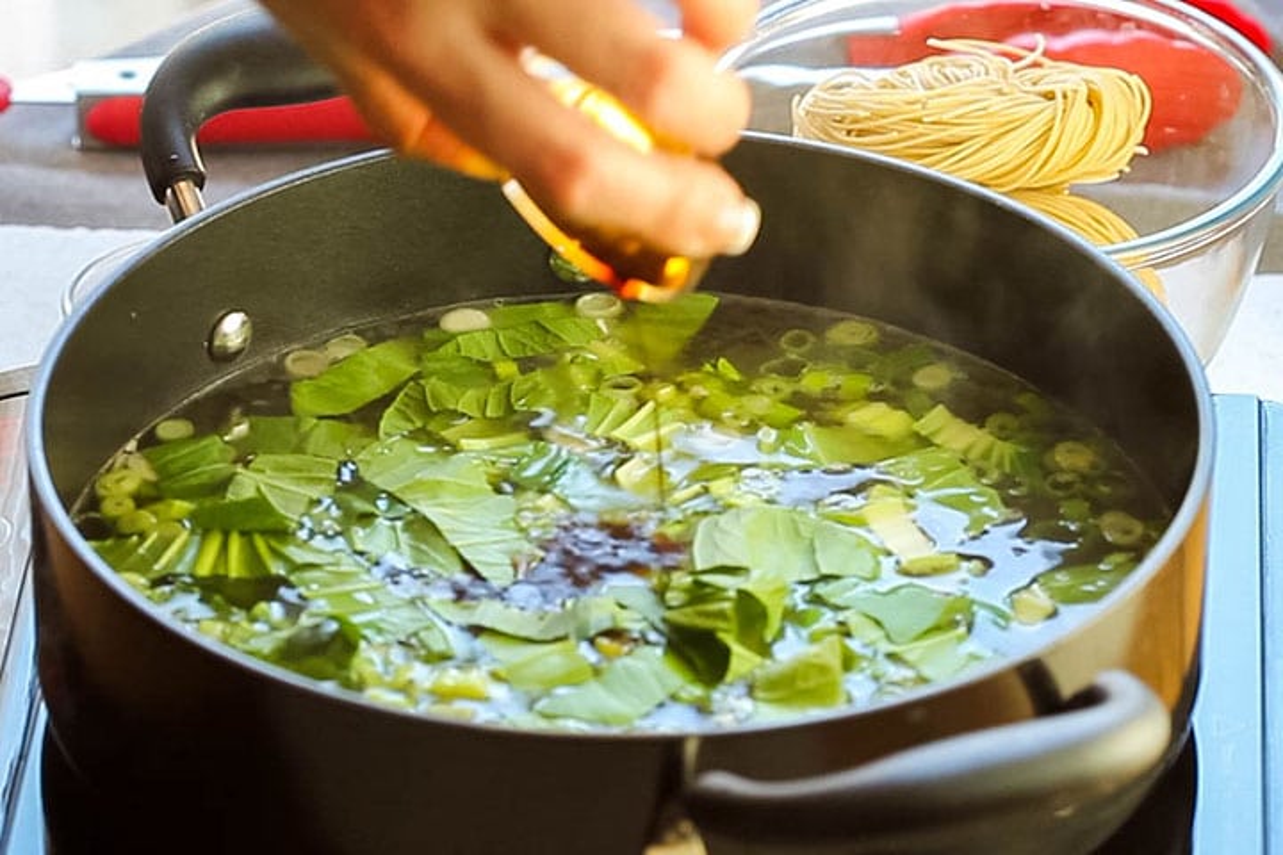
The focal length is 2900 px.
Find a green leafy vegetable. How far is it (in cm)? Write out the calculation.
Pixel: (357, 380)
Edges: (293, 408), (417, 351)
Size in pixels = sqrt((417 - 293)^2 + (408 - 351)^2) = 136 px
True size: about 4.3 cm
Depth = focal length * true size / size in pixels = 2900 * 4.3 / 136 = 91.7 cm
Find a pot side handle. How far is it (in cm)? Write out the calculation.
Pixel: (952, 779)
Edges: (702, 829), (1169, 732)
Size in pixels = sqrt((1169 - 702)^2 + (829 - 732)^2) = 477 px
True size: about 9.9 cm
Depth = focal length * true size / size in pixels = 2900 * 9.9 / 477 = 60.2 cm
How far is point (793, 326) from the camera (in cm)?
95.0
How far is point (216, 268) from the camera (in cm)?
87.6
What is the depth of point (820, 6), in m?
1.15
